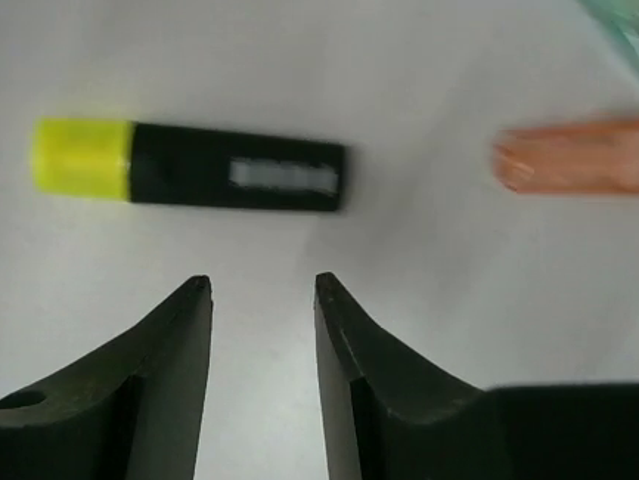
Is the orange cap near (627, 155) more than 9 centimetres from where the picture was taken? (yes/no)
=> yes
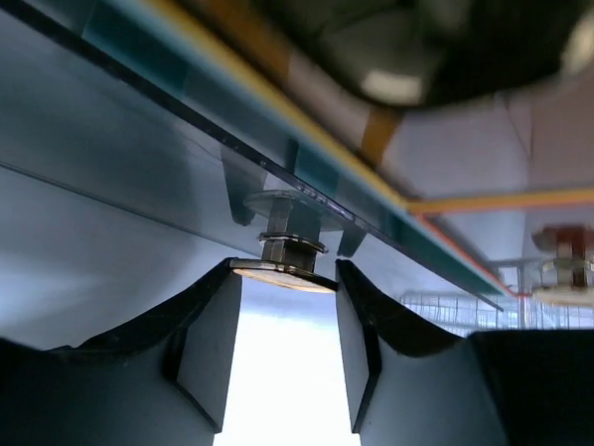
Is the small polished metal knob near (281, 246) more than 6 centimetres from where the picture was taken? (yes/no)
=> yes
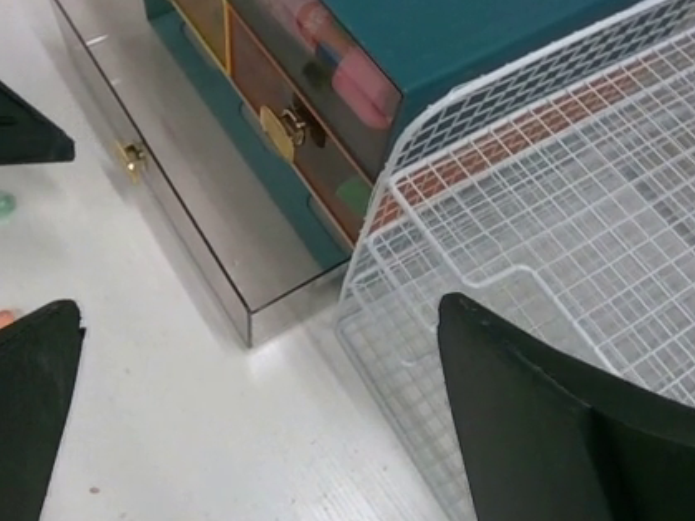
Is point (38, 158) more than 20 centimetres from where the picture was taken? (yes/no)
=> yes
